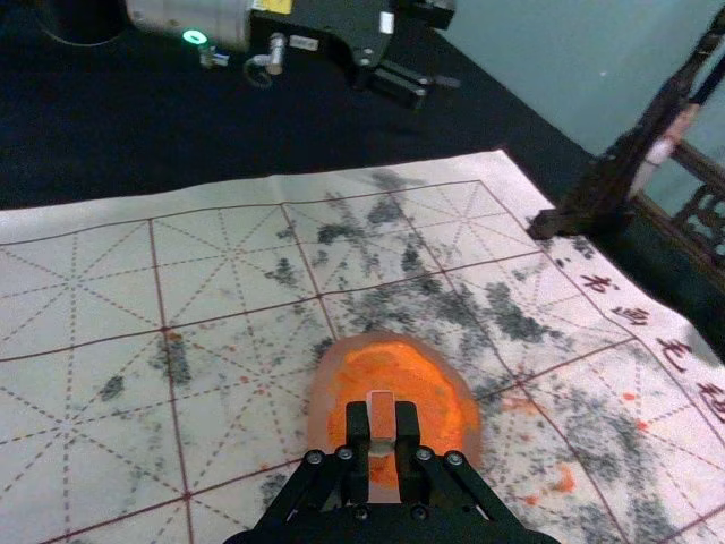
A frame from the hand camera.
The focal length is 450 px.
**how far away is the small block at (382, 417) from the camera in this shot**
147 millimeters

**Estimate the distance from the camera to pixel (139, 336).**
261 millimeters

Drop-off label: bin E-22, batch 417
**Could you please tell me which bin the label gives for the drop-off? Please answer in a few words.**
Bin E-22

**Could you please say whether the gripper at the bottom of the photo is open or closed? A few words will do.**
Closed on an object

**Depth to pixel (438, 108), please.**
517 millimeters

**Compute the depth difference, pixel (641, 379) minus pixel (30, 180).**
-55 millimeters

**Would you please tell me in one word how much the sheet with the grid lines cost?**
Unknown

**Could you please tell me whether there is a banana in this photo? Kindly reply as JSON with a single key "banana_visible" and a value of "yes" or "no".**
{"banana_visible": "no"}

